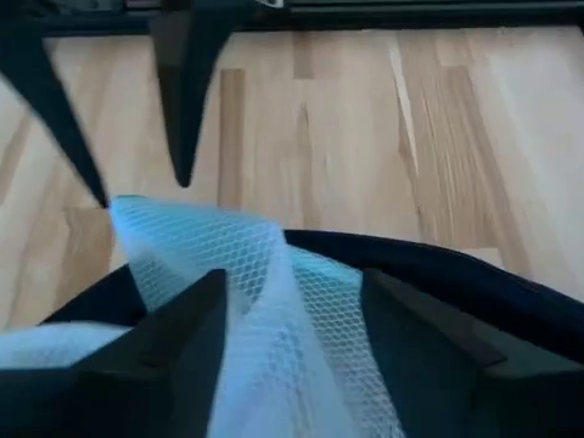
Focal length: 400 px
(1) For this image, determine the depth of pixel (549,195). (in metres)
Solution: About 0.304 m.
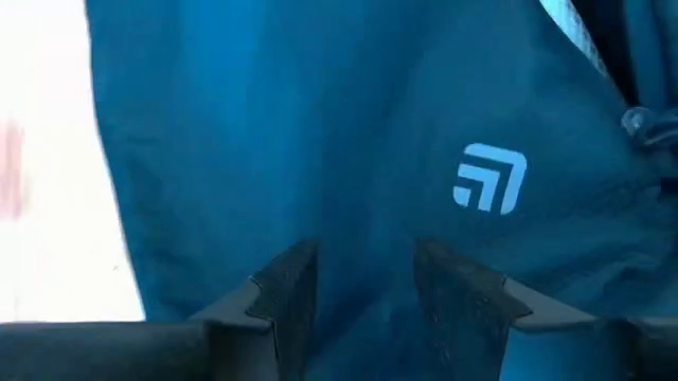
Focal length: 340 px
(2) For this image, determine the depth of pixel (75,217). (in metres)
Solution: About 0.252 m.
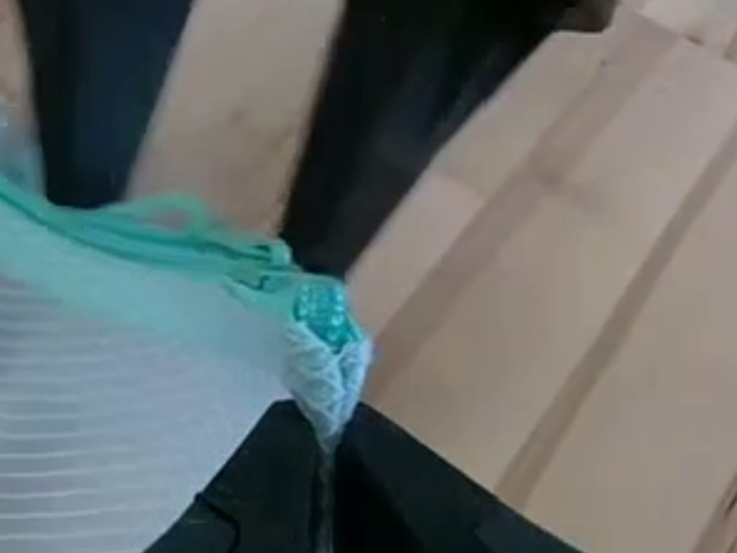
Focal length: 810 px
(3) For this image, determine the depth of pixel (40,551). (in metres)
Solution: About 0.151 m.
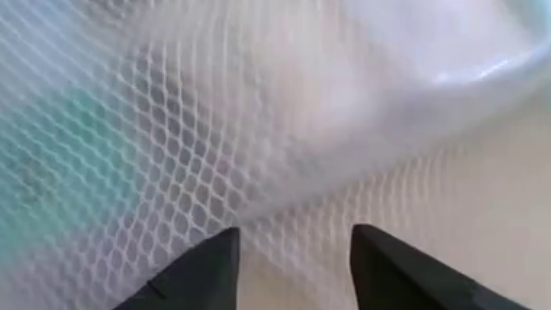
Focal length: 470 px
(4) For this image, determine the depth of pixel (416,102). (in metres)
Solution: About 0.149 m.
